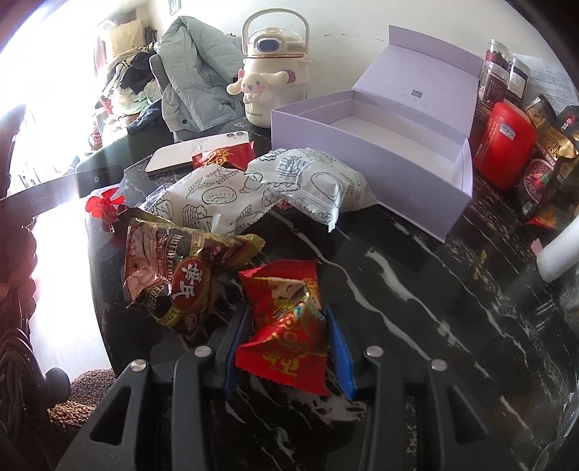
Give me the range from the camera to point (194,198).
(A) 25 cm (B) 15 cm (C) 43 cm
B
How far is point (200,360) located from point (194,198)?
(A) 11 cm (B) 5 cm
A
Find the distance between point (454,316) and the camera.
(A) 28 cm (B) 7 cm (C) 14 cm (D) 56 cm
C
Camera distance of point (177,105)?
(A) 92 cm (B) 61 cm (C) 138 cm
B
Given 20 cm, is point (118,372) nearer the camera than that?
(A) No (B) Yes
B
